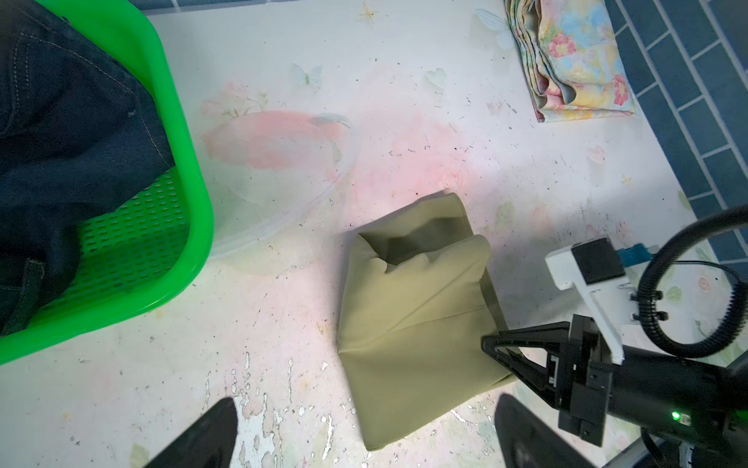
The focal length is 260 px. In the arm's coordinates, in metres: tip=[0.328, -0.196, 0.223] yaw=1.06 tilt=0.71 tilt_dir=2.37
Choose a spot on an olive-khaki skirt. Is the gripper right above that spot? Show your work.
Olive-khaki skirt: pixel (404, 316)
Going straight down, the gripper lands at: (321, 342)
Error right in the image ≈ 0.093 m
Error up in the image ≈ 0.027 m
Image right, in the arm's axes = (cos(yaw), sin(yaw)) = (cos(1.06), sin(1.06)) = (0.489, 0.872)
Image up, in the arm's axes = (-sin(yaw), cos(yaw)) = (-0.872, 0.489)
Move = error right · image right + error up · image up = 0.093 · (0.489, 0.872) + 0.027 · (-0.872, 0.489) = (0.022, 0.094) m
New position = tip + move = (0.328, -0.196) + (0.022, 0.094) = (0.350, -0.102) m
Length of the move = √(0.022² + 0.094²) = 0.097 m
Lined up (within 0.02 m)? 0.097 ≥ 0.02, so no
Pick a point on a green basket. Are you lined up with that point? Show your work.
Green basket: pixel (194, 203)
Going straight down, the gripper lands at: (321, 342)
Error right in the image ≈ -0.110 m
Error up in the image ≈ 0.110 m
Image right, in the arm's axes = (cos(yaw), sin(yaw)) = (cos(1.06), sin(1.06)) = (0.489, 0.872)
Image up, in the arm's axes = (-sin(yaw), cos(yaw)) = (-0.872, 0.489)
Move = error right · image right + error up · image up = -0.110 · (0.489, 0.872) + 0.110 · (-0.872, 0.489) = (-0.150, -0.042) m
New position = tip + move = (0.328, -0.196) + (-0.150, -0.042) = (0.178, -0.238) m
Length of the move = √((-0.150)² + (-0.042)²) = 0.156 m
Lined up (within 0.02 m)? 0.156 ≥ 0.02, so no
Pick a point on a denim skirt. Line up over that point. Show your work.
Denim skirt: pixel (60, 141)
Going straight down, the gripper lands at: (321, 342)
Error right in the image ≈ -0.235 m
Error up in the image ≈ 0.171 m
Image right, in the arm's axes = (cos(yaw), sin(yaw)) = (cos(1.06), sin(1.06)) = (0.489, 0.872)
Image up, in the arm's axes = (-sin(yaw), cos(yaw)) = (-0.872, 0.489)
Move = error right · image right + error up · image up = -0.235 · (0.489, 0.872) + 0.171 · (-0.872, 0.489) = (-0.264, -0.121) m
New position = tip + move = (0.328, -0.196) + (-0.264, -0.121) = (0.064, -0.317) m
Length of the move = √((-0.264)² + (-0.121)²) = 0.290 m
Lined up before the move (within 0.02 m)? 0.290 ≥ 0.02, so no
